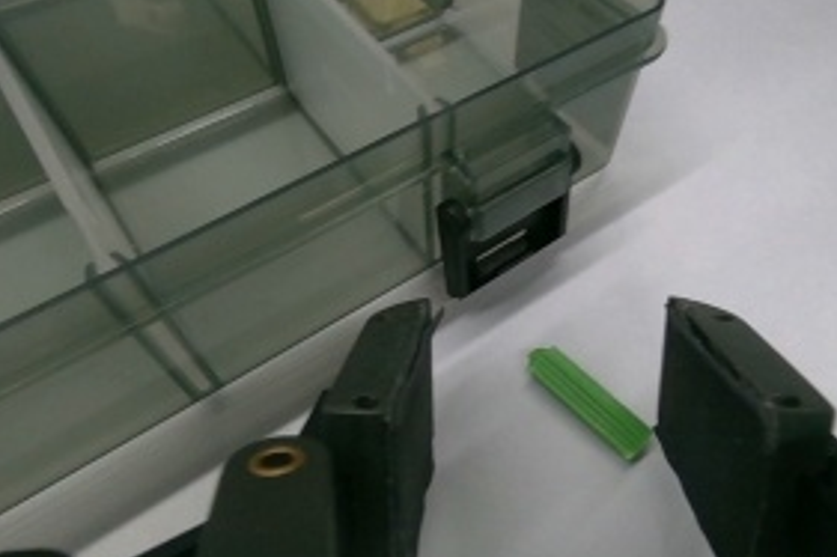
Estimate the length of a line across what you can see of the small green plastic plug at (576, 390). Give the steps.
Physical size ≈ 2.6 cm
Opposite edges: (533, 352), (644, 451)
Size in the image = √((644 − 533)² + (451 − 352)²) = 149 px
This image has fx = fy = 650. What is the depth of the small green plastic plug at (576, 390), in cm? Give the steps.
Depth = focal length × physical size / size in the image = 650 × 2.6 / 149 = 11.3 cm
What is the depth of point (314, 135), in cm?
14.5
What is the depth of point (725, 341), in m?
0.08
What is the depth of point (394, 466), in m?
0.07
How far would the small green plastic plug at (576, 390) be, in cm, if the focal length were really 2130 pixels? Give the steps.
Depth = focal length × physical size / size in the image = 2130 × 2.6 / 149 = 37.2 cm
